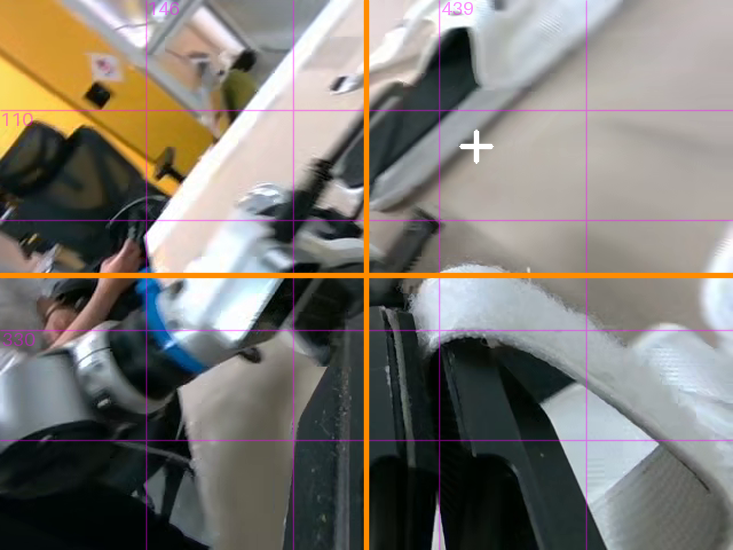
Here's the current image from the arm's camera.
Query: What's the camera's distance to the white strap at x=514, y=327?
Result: 0.071 m.
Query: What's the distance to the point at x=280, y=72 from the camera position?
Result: 0.746 m.
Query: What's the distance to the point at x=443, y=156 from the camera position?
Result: 0.312 m.
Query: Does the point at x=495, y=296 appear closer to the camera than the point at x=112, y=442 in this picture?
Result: Yes.
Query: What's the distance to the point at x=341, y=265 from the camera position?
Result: 0.214 m.
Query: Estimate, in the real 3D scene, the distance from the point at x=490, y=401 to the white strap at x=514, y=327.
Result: 0.014 m.
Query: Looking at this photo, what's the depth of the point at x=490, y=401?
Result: 0.063 m.
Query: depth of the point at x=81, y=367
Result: 0.274 m.
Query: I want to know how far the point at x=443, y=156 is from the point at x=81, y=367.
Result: 0.273 m.
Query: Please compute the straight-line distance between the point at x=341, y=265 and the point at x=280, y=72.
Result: 0.644 m.
